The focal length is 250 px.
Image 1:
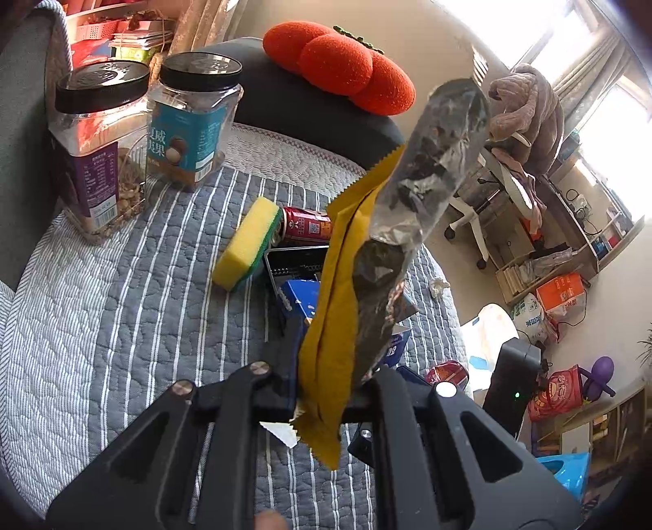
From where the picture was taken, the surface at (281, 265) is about 28 centimeters away.
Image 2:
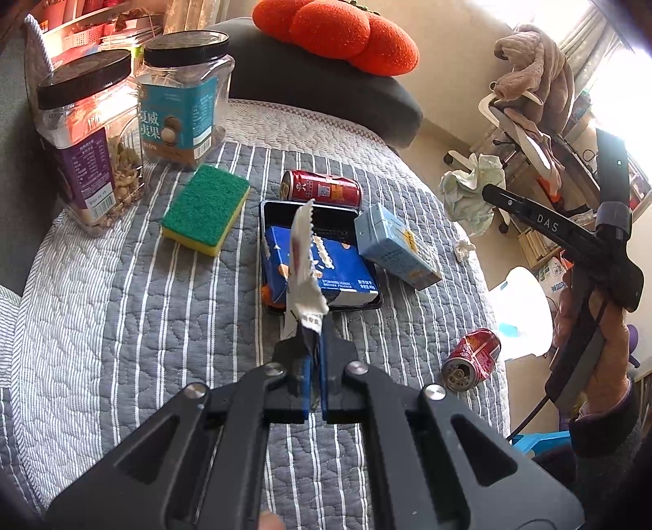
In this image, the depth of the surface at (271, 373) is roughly 8 centimeters.
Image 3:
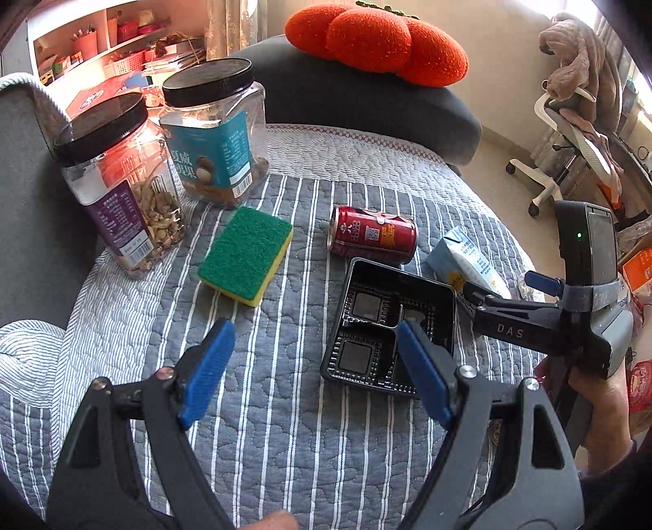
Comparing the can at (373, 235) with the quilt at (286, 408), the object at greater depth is the can.
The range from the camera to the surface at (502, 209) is 81 centimeters.
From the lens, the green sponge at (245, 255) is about 22 centimeters away.
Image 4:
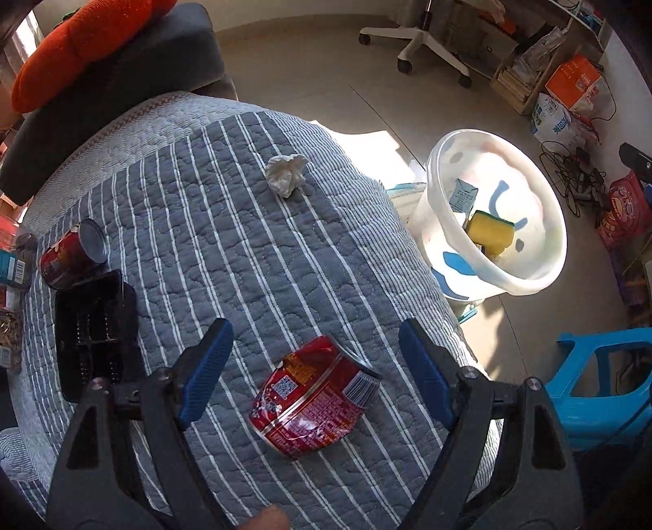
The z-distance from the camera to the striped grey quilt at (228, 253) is 20 centimeters.
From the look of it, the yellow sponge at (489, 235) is 25 centimeters from the camera.
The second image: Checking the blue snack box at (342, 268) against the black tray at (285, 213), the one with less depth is the blue snack box.
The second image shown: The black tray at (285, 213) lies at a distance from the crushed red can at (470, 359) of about 26 centimeters.
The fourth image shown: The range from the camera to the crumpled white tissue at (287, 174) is 21 centimeters.
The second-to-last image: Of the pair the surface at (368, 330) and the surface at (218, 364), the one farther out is the surface at (368, 330).
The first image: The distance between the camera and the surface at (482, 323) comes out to 39 centimeters.
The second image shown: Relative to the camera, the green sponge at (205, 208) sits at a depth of 22 centimeters.
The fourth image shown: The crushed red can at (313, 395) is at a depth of 12 centimeters.
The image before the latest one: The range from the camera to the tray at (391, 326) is 23 centimeters.
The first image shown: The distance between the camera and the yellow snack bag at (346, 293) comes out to 6 centimeters.
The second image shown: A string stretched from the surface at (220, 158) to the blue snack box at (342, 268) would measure 22 centimeters.
